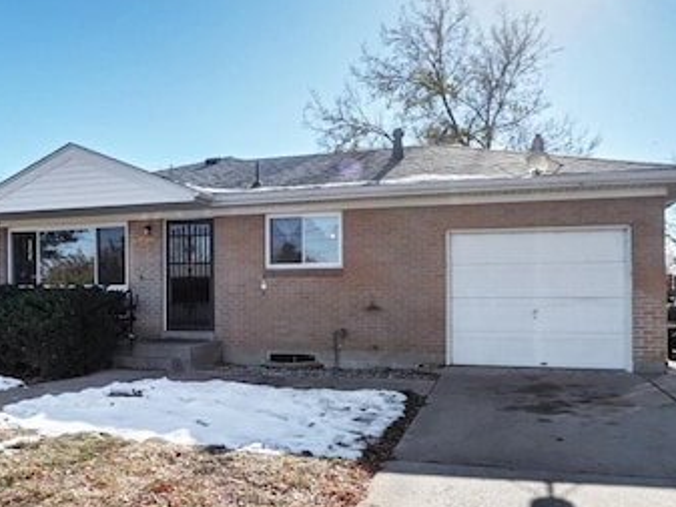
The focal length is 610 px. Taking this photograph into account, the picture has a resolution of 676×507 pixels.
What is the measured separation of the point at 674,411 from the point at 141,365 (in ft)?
24.3

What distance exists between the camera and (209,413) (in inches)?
228

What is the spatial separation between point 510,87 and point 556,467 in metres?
22.0

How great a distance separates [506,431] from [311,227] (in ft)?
17.8

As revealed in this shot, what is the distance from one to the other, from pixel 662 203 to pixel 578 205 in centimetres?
111

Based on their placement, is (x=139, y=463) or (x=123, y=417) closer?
(x=139, y=463)

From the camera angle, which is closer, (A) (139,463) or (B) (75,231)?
(A) (139,463)

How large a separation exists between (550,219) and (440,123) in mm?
15985

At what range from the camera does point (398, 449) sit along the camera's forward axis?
493 centimetres

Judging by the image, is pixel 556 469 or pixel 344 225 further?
pixel 344 225

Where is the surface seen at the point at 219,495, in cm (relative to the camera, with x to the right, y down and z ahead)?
(-75, 153, 369)

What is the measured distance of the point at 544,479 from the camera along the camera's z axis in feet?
14.0

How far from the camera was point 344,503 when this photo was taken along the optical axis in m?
3.73

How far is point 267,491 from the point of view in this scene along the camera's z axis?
380 cm

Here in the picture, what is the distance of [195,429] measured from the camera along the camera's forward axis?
5.26 m

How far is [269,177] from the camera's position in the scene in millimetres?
11577

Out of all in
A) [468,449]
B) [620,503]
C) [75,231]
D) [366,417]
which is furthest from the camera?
[75,231]

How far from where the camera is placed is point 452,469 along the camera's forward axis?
14.6ft

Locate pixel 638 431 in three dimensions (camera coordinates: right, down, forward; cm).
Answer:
(261, 158, 555)

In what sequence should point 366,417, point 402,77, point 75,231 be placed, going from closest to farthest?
point 366,417, point 75,231, point 402,77

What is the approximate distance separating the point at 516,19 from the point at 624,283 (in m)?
18.0

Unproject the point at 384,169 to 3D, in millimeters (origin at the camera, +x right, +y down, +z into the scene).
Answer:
(782, -1509, 11159)

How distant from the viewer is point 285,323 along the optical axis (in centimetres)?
1007
